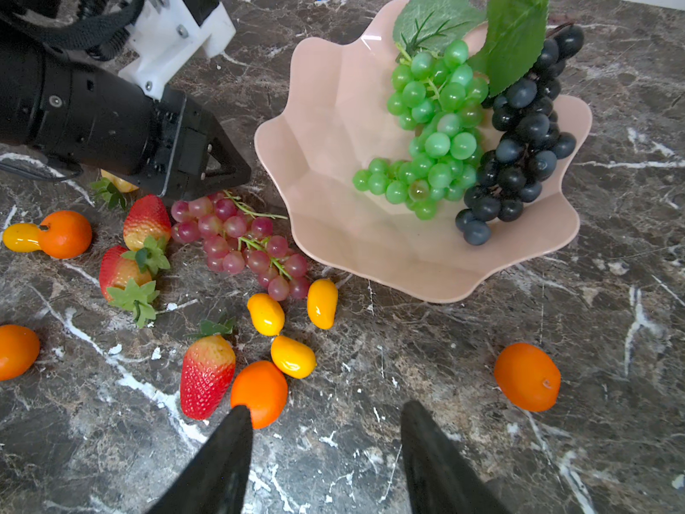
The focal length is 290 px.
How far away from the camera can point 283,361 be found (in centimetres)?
22.4

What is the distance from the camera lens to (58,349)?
248 millimetres

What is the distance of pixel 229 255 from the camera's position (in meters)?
0.25

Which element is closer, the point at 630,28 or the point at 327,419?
the point at 327,419

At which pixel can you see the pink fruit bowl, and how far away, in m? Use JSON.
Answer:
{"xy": [339, 133], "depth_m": 0.282}

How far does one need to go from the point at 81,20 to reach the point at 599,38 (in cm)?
47.8

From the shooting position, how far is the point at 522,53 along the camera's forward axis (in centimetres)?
19.6

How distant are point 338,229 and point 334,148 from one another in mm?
84

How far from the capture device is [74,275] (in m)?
0.27

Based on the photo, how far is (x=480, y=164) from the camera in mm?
248

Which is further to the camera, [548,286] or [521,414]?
[548,286]

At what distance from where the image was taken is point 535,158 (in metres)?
0.21

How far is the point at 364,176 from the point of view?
0.27 m

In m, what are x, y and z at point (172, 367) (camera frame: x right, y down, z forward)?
(-0.149, 0.090, 0.243)

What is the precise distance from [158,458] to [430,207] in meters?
0.29

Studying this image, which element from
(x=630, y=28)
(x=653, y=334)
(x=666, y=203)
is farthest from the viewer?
(x=630, y=28)

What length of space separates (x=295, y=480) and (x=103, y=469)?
156 mm

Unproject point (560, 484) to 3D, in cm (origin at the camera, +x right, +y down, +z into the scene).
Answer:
(15.8, 15.6, 22.0)
